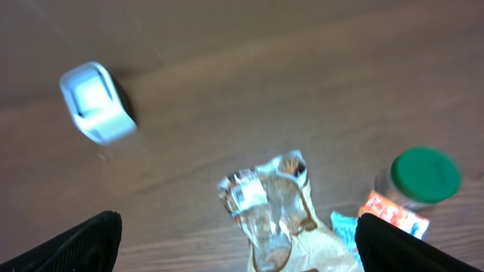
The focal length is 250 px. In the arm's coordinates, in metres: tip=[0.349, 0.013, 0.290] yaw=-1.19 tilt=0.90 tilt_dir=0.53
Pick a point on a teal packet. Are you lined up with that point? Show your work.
Teal packet: at (343, 223)
Spot straight below the gripper: (274, 246)
Offset right in the image ≈ 0.093 m
Offset up in the image ≈ 0.028 m
Image right, in the arm's axes = (cos(yaw), sin(yaw)) = (cos(-1.19), sin(-1.19)) = (0.372, -0.928)
Image up, in the arm's axes = (-sin(yaw), cos(yaw)) = (0.928, 0.372)
Move = offset right × image right + offset up × image up = 0.093 × (0.372, -0.928) + 0.028 × (0.928, 0.372) = (0.061, -0.076) m
Target = tip + move = (0.349, 0.013) + (0.061, -0.076) = (0.410, -0.063) m
Length of the move = √(0.061² + (-0.076)²) = 0.097 m
Lined up (within 0.02 m)? 0.097 ≥ 0.02, so no
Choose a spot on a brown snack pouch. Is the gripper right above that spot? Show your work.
Brown snack pouch: at (265, 192)
Spot straight below the gripper: (274, 246)
Offset right in the image ≈ -0.011 m
Offset up in the image ≈ 0.073 m
Image right, in the arm's axes = (cos(yaw), sin(yaw)) = (cos(-1.19), sin(-1.19)) = (0.372, -0.928)
Image up, in the arm's axes = (-sin(yaw), cos(yaw)) = (0.928, 0.372)
Move = offset right × image right + offset up × image up = -0.011 × (0.372, -0.928) + 0.073 × (0.928, 0.372) = (0.064, 0.037) m
Target = tip + move = (0.349, 0.013) + (0.064, 0.037) = (0.413, 0.050) m
Length of the move = √(0.064² + 0.037²) = 0.074 m
Lined up (within 0.02 m)? 0.074 ≥ 0.02, so no
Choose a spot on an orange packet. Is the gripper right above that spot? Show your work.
Orange packet: at (379, 206)
Spot straight below the gripper: (274, 246)
Offset right in the image ≈ 0.142 m
Offset up in the image ≈ 0.049 m
Image right, in the arm's axes = (cos(yaw), sin(yaw)) = (cos(-1.19), sin(-1.19)) = (0.372, -0.928)
Image up, in the arm's axes = (-sin(yaw), cos(yaw)) = (0.928, 0.372)
Move = offset right × image right + offset up × image up = 0.142 × (0.372, -0.928) + 0.049 × (0.928, 0.372) = (0.098, -0.114) m
Target = tip + move = (0.349, 0.013) + (0.098, -0.114) = (0.447, -0.101) m
Length of the move = √(0.098² + (-0.114)²) = 0.150 m
Lined up (within 0.02 m)? 0.150 ≥ 0.02, so no
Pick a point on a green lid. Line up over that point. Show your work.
Green lid: at (426, 173)
Spot straight below the gripper: (274, 246)
Offset right in the image ≈ 0.183 m
Offset up in the image ≈ 0.077 m
Image right, in the arm's axes = (cos(yaw), sin(yaw)) = (cos(-1.19), sin(-1.19)) = (0.372, -0.928)
Image up, in the arm's axes = (-sin(yaw), cos(yaw)) = (0.928, 0.372)
Move = offset right × image right + offset up × image up = 0.183 × (0.372, -0.928) + 0.077 × (0.928, 0.372) = (0.140, -0.141) m
Target = tip + move = (0.349, 0.013) + (0.140, -0.141) = (0.489, -0.128) m
Length of the move = √(0.140² + (-0.141)²) = 0.199 m
Lined up already (within 0.02 m)? 0.199 ≥ 0.02, so no
